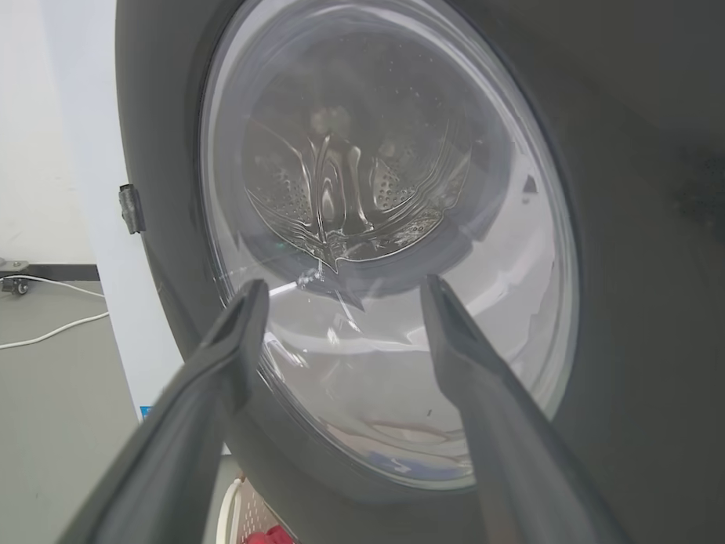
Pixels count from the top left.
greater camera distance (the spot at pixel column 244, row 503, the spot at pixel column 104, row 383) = the spot at pixel column 104, row 383
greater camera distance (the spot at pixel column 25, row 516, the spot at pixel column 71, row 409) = the spot at pixel column 71, row 409
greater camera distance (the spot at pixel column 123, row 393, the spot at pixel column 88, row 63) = the spot at pixel column 123, row 393
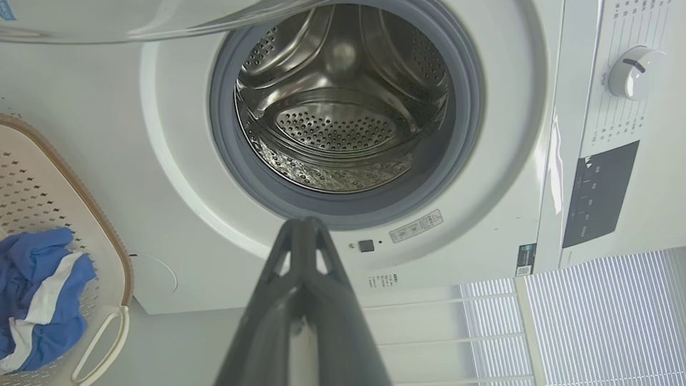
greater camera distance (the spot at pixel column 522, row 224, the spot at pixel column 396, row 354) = the spot at pixel column 396, row 354
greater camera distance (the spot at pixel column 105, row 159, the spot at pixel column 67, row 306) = the spot at pixel column 105, row 159
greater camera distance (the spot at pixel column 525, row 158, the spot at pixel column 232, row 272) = the spot at pixel column 232, row 272
